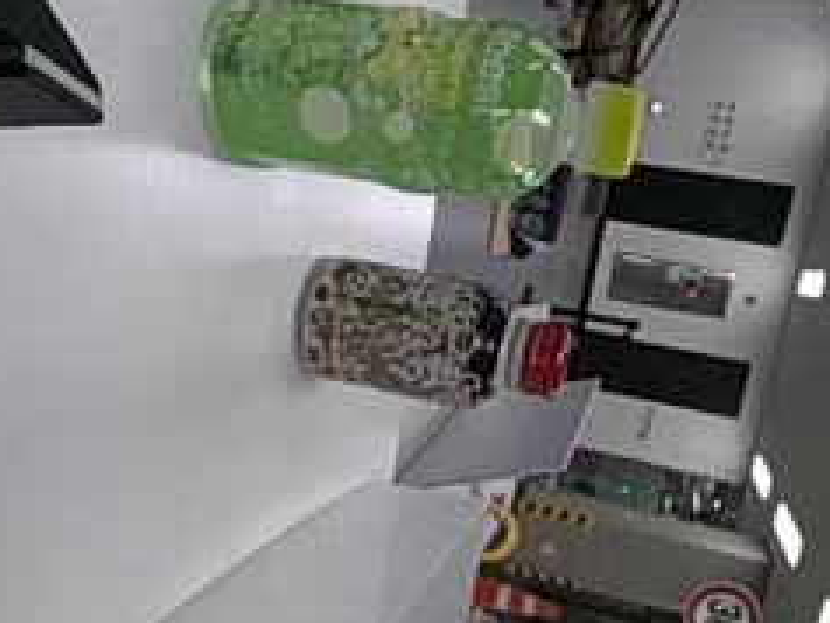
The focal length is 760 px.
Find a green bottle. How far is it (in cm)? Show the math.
Location: (411, 99)
Opposite edges: (204, 64), (636, 136)
Size in the image = sqrt((636 - 204)^2 + (136 - 64)^2) = 438 px
Physical size ≈ 15.5 cm
Distance from the camera = focal length * physical size / size in the image = 760 * 15.5 / 438 = 26.9 cm
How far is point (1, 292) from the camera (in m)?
0.20
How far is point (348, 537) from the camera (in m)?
0.43
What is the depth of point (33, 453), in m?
0.23
